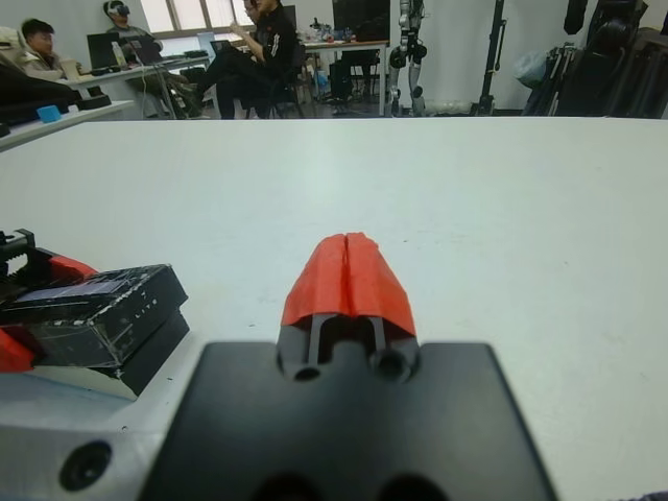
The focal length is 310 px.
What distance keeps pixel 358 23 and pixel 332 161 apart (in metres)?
2.909

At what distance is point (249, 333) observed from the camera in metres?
0.184

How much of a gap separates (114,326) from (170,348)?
0.126 feet

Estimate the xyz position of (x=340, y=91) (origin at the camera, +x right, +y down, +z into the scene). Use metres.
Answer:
(-0.034, -1.780, 3.092)

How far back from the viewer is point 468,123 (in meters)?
0.559

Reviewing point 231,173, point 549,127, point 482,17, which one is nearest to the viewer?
point 231,173

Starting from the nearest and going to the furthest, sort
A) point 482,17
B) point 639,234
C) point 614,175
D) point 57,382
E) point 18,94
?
point 57,382
point 639,234
point 614,175
point 18,94
point 482,17

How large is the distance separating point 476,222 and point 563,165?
19.5cm

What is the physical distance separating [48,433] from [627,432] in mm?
255

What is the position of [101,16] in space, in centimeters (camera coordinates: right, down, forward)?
(-212.2, -222.7, 262.2)

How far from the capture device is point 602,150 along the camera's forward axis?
0.404m

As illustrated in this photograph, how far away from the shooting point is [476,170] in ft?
1.221

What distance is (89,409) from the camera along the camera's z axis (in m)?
0.150

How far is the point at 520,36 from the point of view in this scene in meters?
2.434

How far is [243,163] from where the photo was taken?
0.455 m

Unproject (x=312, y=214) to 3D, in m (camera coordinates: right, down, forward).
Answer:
(-0.031, -0.055, 0.307)

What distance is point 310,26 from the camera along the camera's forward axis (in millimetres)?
2798

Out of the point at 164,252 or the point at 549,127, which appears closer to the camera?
the point at 164,252

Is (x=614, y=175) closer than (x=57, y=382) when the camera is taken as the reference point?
No

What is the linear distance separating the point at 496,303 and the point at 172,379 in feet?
0.619

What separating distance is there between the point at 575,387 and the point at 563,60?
2.041 metres

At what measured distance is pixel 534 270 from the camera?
0.700 ft

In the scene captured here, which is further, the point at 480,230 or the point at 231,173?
the point at 231,173
